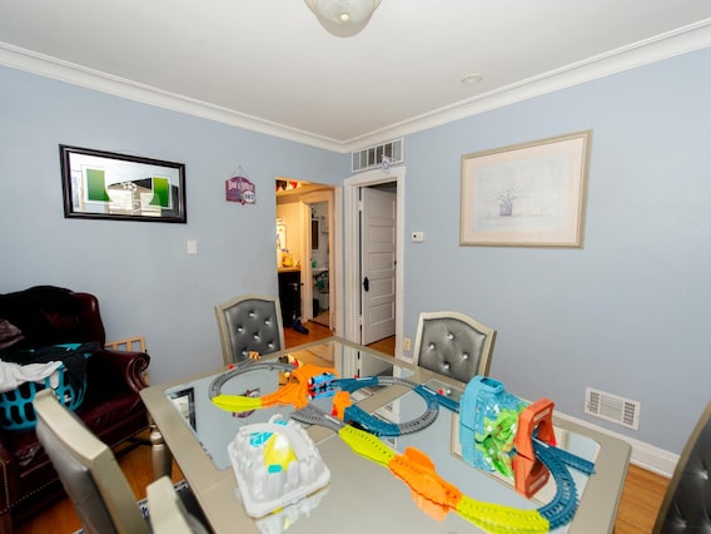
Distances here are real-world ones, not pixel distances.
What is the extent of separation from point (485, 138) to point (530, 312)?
1456 millimetres

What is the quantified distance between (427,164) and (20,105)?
9.61 ft

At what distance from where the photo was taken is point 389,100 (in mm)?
2557

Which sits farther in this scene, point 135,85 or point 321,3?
point 135,85

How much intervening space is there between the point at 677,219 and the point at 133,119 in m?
3.75

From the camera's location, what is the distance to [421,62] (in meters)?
1.98

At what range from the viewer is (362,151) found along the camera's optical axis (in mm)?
3569

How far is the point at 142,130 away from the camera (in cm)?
250

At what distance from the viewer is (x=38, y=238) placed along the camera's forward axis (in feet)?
7.10

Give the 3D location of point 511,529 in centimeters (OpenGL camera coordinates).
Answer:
(36, -60, -68)

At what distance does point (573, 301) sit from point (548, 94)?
1.49 m

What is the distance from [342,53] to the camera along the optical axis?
190 cm

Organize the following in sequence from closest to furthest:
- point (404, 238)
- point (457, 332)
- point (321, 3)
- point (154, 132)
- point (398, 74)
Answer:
point (321, 3)
point (457, 332)
point (398, 74)
point (154, 132)
point (404, 238)

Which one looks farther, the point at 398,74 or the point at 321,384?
the point at 398,74

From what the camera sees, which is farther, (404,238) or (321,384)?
(404,238)

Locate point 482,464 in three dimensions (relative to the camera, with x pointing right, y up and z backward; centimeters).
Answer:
(39, -60, -91)

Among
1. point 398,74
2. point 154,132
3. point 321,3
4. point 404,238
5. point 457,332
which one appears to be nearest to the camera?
point 321,3

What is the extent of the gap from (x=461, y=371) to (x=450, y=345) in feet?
0.49

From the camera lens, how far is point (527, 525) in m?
0.69

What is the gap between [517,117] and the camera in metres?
2.32

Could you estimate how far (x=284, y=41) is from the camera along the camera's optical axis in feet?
5.97

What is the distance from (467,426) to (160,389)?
1.27m

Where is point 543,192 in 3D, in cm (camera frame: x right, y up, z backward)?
(139, 54, -219)
